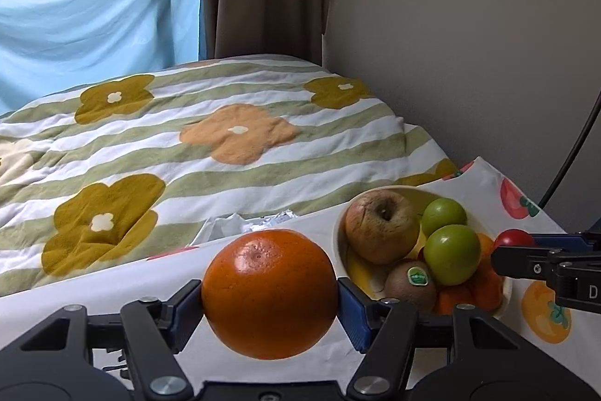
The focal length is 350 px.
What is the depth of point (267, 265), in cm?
12.8
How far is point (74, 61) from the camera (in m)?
1.218
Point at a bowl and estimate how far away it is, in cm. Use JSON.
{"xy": [369, 276], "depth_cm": 33.2}
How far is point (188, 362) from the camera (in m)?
0.267
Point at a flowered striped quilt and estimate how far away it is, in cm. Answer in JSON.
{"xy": [91, 178], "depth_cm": 73.4}
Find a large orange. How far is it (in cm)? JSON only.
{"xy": [269, 291], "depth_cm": 12.3}
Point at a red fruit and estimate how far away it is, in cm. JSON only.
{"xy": [511, 237], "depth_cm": 18.0}
